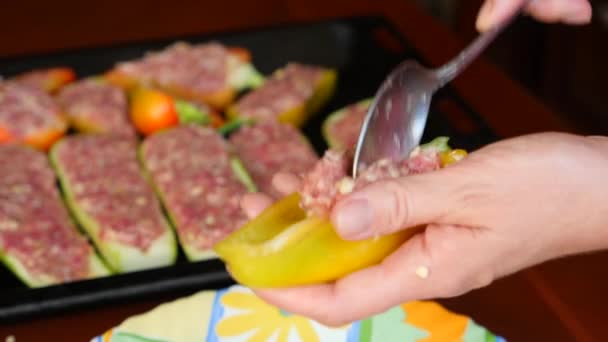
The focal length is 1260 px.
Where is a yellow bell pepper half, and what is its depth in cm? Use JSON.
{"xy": [306, 243], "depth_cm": 55.7}
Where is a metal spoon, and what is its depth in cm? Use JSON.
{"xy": [409, 104], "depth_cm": 61.0}
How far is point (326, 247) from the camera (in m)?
0.560
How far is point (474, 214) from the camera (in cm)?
56.2
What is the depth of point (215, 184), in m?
0.831
